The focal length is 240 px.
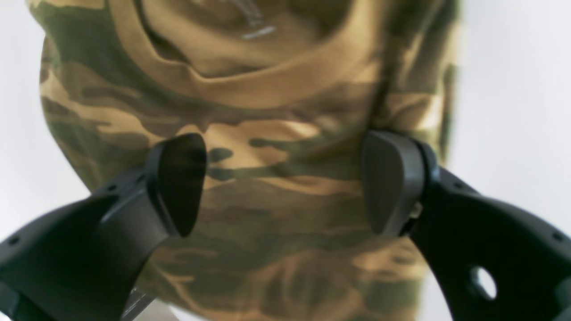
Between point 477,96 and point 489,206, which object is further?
point 477,96

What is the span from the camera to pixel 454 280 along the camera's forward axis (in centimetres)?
6.3

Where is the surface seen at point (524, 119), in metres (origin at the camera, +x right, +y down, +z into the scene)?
(0.098, -0.018, 0.100)

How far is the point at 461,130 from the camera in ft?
0.351

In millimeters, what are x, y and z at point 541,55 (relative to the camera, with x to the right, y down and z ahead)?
(96, -41, 90)

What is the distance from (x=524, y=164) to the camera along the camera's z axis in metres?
0.106

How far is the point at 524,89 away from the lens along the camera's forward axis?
97 mm

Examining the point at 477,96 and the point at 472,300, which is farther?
the point at 477,96

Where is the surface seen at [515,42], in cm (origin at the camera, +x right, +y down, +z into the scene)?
(8.7, -4.7, 9.2)

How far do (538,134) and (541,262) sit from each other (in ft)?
0.277

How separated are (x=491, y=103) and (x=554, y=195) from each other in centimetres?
5.2

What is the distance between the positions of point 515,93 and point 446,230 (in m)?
0.076

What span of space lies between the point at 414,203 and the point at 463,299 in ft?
0.085

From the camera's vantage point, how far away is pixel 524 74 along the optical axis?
0.310 ft

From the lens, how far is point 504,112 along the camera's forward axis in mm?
102

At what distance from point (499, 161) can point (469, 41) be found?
0.055 m

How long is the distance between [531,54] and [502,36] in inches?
0.51

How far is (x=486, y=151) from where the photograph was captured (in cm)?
10.9

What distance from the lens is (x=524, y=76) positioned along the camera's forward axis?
0.095 m

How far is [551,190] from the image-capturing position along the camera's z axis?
106 mm

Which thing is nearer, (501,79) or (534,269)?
(534,269)
